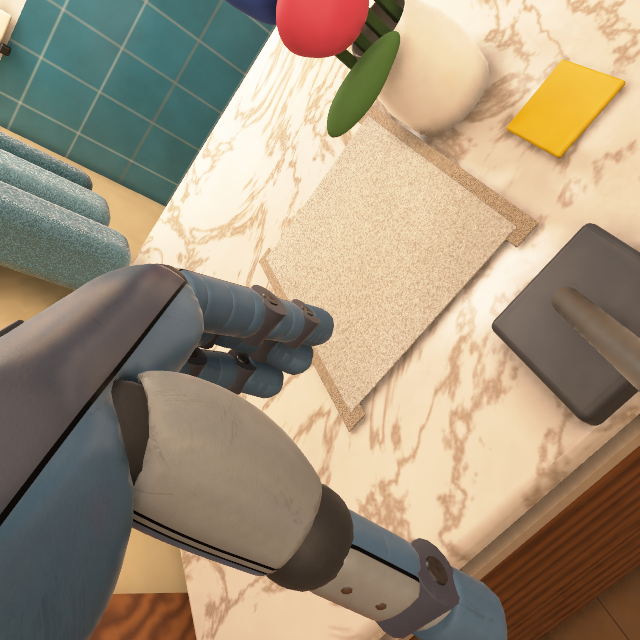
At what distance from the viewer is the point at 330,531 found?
90 millimetres

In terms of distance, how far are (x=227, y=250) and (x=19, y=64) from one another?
168.1 cm

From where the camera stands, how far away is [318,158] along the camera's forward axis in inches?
42.90

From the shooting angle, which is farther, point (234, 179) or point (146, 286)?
point (234, 179)

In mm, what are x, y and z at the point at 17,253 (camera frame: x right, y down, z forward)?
(-817, -180, 1410)

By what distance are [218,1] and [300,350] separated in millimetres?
2620

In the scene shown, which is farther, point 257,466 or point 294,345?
point 294,345

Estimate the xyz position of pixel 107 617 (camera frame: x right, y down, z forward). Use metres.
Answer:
(-0.363, 0.509, 0.892)

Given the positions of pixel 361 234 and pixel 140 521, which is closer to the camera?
pixel 140 521

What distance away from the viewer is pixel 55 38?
2.20m

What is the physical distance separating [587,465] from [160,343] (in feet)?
1.95

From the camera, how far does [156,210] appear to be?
2.69m

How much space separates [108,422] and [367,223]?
0.85 metres

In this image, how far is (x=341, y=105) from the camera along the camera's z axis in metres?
0.70

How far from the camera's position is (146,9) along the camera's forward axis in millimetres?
2254

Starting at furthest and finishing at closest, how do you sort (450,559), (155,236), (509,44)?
(155,236)
(509,44)
(450,559)

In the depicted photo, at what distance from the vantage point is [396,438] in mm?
715

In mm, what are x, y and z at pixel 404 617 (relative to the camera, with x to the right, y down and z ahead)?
(16, 58, 102)

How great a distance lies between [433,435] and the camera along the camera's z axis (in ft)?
2.21

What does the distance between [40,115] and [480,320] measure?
2409 mm

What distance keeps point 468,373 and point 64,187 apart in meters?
1.46

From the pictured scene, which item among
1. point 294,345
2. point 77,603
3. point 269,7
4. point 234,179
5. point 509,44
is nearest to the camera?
point 77,603

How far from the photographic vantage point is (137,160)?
262.1 centimetres
